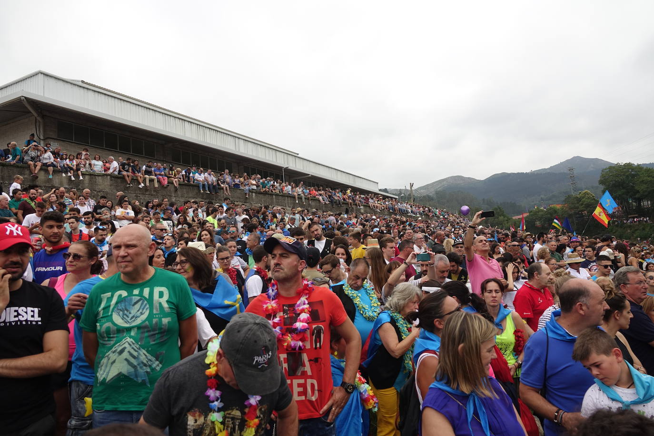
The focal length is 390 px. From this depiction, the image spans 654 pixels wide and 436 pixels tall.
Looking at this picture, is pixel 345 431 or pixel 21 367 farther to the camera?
pixel 345 431

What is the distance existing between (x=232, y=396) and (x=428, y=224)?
2872cm

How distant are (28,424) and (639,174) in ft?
278

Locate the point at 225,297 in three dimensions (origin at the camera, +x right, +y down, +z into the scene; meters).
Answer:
(-1.06, 0.83, 4.10)

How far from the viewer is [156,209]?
550 inches

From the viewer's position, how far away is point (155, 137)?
77.2 feet

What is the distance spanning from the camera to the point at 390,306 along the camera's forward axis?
12.7ft

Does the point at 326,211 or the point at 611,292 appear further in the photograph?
the point at 326,211

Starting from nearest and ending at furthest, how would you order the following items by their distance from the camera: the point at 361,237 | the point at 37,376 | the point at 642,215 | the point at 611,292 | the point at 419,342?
the point at 37,376 < the point at 419,342 < the point at 611,292 < the point at 361,237 < the point at 642,215

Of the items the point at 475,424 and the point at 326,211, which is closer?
the point at 475,424

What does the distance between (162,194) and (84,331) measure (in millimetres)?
15815

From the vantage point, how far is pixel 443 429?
2277 millimetres

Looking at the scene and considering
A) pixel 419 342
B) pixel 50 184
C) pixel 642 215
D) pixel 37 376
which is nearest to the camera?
pixel 37 376

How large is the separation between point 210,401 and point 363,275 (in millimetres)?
2503

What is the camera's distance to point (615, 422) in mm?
1488

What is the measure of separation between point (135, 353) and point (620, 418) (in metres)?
2.70

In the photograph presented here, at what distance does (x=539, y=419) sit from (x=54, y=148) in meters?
21.5

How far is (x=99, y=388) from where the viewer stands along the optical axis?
8.79 feet

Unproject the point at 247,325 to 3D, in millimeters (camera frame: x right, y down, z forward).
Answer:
(-390, 530, 1932)

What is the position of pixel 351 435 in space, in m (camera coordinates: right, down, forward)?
(0.21, 1.86, 3.36)

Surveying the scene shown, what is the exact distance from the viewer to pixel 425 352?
300 centimetres

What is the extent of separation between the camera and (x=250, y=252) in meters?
9.30

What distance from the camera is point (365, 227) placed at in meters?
17.3
